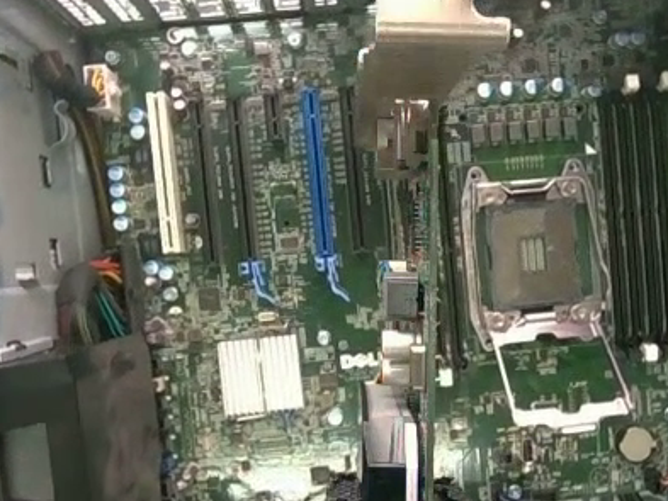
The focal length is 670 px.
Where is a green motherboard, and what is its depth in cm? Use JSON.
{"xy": [267, 228], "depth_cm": 37.1}
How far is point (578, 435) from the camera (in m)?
0.38
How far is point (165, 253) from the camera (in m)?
0.37
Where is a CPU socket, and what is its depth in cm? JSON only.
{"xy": [531, 231], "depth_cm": 37.5}
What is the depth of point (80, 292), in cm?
30.4
